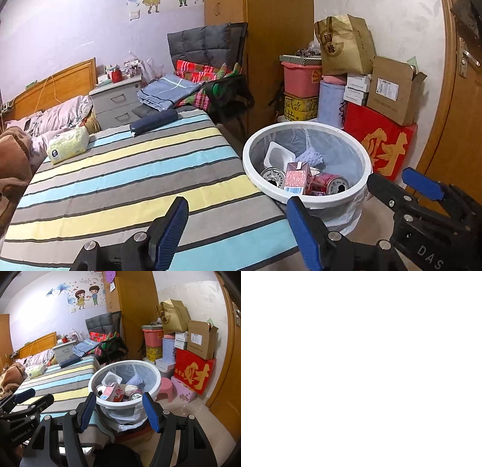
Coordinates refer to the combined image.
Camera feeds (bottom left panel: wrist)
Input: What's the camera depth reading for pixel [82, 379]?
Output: Approx. 352 millimeters.
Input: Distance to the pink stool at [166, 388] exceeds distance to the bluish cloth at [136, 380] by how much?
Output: Approx. 339 millimeters.
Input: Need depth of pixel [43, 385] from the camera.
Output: Approx. 347 millimeters.
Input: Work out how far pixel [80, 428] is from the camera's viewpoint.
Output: Approx. 60 millimeters.
